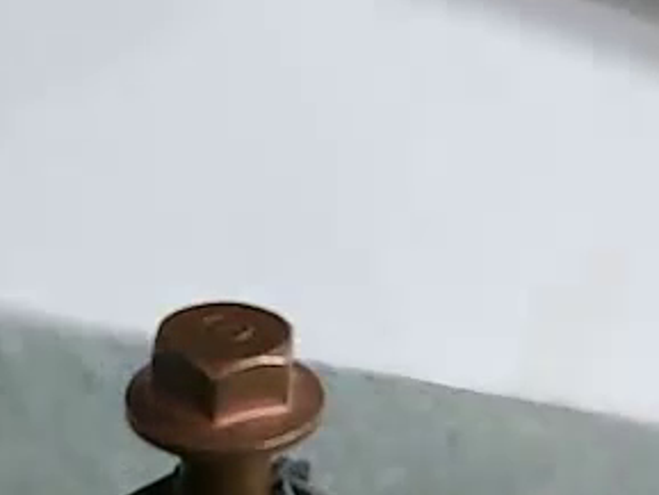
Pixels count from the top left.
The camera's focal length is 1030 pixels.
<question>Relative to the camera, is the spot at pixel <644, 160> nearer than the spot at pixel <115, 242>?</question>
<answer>no</answer>
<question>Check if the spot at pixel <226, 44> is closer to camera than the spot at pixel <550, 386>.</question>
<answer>yes</answer>
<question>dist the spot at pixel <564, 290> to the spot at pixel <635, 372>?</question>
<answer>It's about 10.8 cm.</answer>
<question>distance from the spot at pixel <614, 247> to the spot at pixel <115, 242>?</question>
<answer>Roughly 31.8 cm in a straight line.</answer>
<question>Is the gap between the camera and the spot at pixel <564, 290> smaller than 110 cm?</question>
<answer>yes</answer>
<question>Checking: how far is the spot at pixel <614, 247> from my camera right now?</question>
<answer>It's roughly 64.9 cm from the lens.</answer>
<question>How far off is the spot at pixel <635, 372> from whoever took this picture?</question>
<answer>71.4 cm.</answer>
